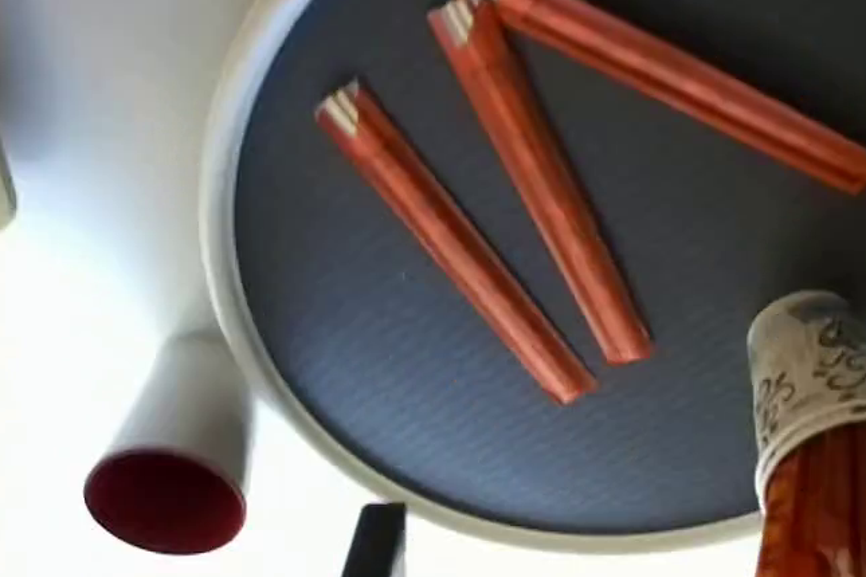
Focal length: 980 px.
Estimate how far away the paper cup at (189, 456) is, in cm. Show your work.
Physical size ≈ 11.3 cm
Endpoints: (138, 546), (238, 373)
Apparent size = √((238 − 138)² + (546 − 373)²) = 200 px
Distance from the camera = focal length × physical size / apparent size = 980 × 11.3 / 200 = 55.4 cm
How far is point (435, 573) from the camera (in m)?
0.729
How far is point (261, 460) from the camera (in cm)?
65.0
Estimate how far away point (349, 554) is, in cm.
13.8
